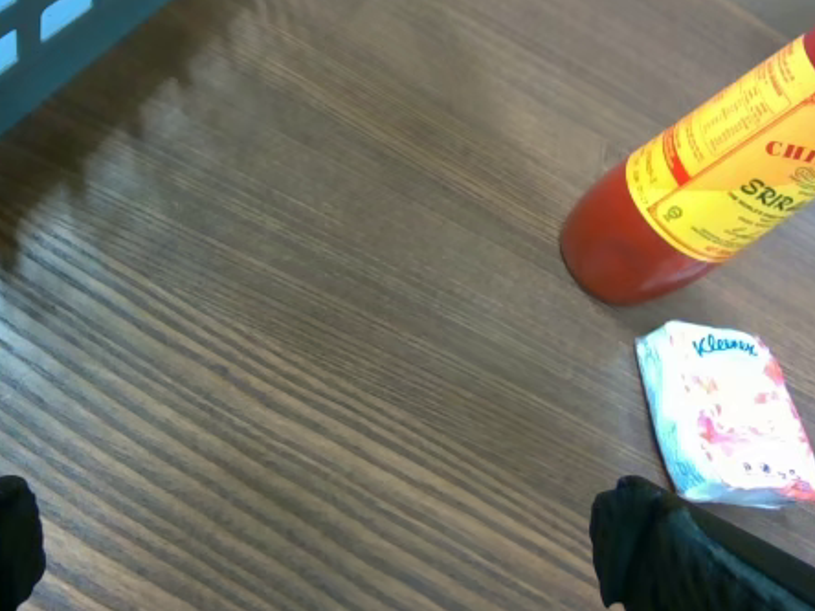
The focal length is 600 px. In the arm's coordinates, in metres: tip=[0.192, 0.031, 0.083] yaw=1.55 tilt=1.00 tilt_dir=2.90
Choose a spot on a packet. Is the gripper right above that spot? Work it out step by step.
Packet: pixel (731, 433)
Going straight down, the gripper lands at: (216, 561)
Offset right in the picture ≈ 0.196 m
Offset up in the picture ≈ 0.052 m
Picture right, in the arm's axes = (cos(yaw), sin(yaw)) = (cos(1.55), sin(1.55)) = (0.021, 1.000)
Picture up, in the arm's axes = (-sin(yaw), cos(yaw)) = (-1.000, 0.021)
Move = offset right · picture right + offset up · picture up = 0.196 · (0.021, 1.000) + 0.052 · (-1.000, 0.021) = (-0.048, 0.197) m
Goal = tip + move = (0.192, 0.031) + (-0.048, 0.197) = (0.144, 0.228) m
Distance to move = √((-0.048)² + 0.197²) = 0.203 m
Lined up (within 0.02 m)? 0.203 ≥ 0.02, so no
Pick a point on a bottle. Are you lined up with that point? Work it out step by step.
Bottle: pixel (788, 131)
Going straight down, the gripper lands at: (216, 561)
Offset right in the picture ≈ 0.160 m
Offset up in the picture ≈ 0.129 m
Picture right, in the arm's axes = (cos(yaw), sin(yaw)) = (cos(1.55), sin(1.55)) = (0.021, 1.000)
Picture up, in the arm's axes = (-sin(yaw), cos(yaw)) = (-1.000, 0.021)
Move = offset right · picture right + offset up · picture up = 0.160 · (0.021, 1.000) + 0.129 · (-1.000, 0.021) = (-0.126, 0.163) m
Goal = tip + move = (0.192, 0.031) + (-0.126, 0.163) = (0.066, 0.194) m
Distance to move = √((-0.126)² + 0.163²) = 0.206 m
Lined up (within 0.02 m)? 0.206 ≥ 0.02, so no
